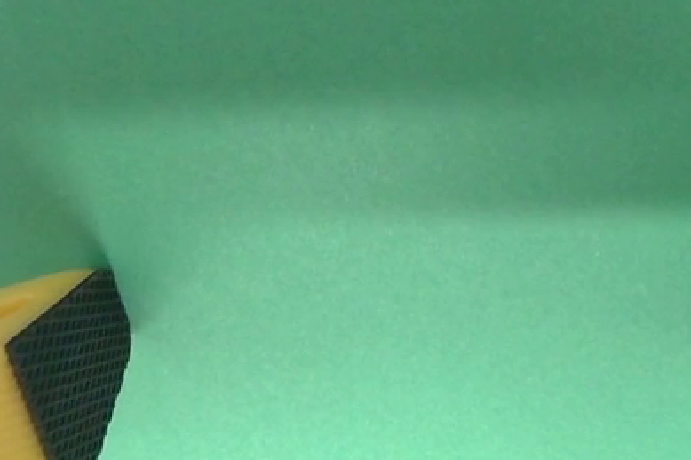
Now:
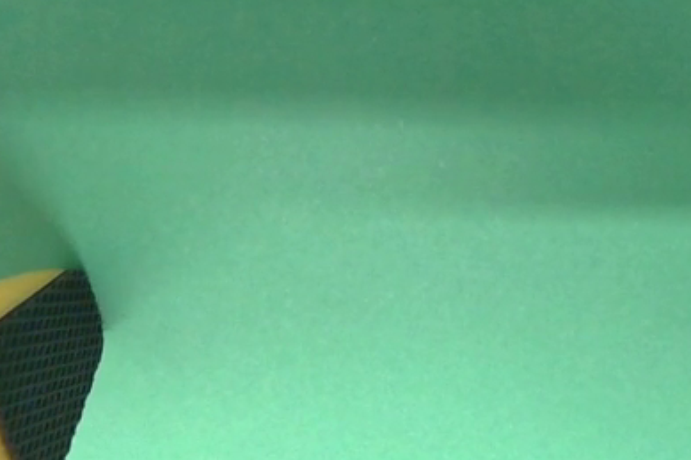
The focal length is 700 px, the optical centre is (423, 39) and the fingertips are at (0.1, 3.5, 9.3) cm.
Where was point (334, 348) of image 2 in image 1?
[343, 362]
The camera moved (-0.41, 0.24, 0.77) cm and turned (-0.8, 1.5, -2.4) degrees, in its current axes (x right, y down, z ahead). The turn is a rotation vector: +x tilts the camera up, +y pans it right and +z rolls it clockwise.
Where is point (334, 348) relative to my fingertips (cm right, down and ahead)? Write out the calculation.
Same point in image 1: (343, 362)
Lens distortion: small
With the camera's turn undone = (343, 362) rotated by (0.8, -1.5, 2.4) degrees = (312, 347)
Disparity in x = 312 - 334 = -22 px
Pixels from centre = 312 - 423 = -111 px
Depth = (focal length * move right - pixels from centre * move ahead) / disparity = (700 * (-0.41) - (-111) * 0.77) / (-22) = (-287 - (-85.47)) / (-22) = -201.53 / (-22) = 9.2 cm
Right of the camera = (x - centre x) * depth / focal length = (334 - 423) * 9.2 / 700 = -1.2 cm
Down from the camera = (y - centre y) * depth / focal length = (348 - 39) * 9.2 / 700 = 4.1 cm
Offset = (right, down, depth) - fingertips = (-1.2, 4.1, 9.2) - (0.1, 3.5, 9.3) = (-1.3, 0.6, -0.1) cm
Between the fingers? yes
